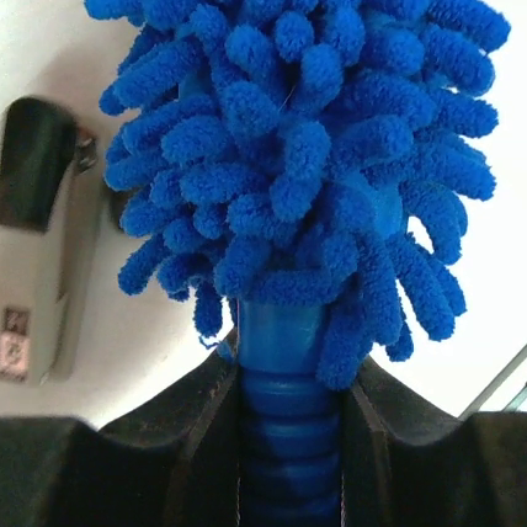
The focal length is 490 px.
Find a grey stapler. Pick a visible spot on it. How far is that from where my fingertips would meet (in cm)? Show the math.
Where the fingertips would meet: at (290, 336), depth ~ 14.9 cm
Grey stapler: at (51, 186), depth ~ 23.1 cm
Ahead = object depth - fingertip depth = 23.1 - 14.9 = 8.2 cm
Right of the fingertips ~ -11.6 cm
Down from the fingertips ~ -6.2 cm
Total distance = sqrt(ahead**2 + right**2 + down**2) = sqrt(8.2**2 + (-11.6)**2 + (-6.2)**2) = 15.5 cm
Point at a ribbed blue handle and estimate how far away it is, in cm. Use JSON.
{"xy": [291, 459], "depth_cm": 10.7}
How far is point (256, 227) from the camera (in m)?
0.10
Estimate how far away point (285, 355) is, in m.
0.11
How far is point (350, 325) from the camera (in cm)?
10.6
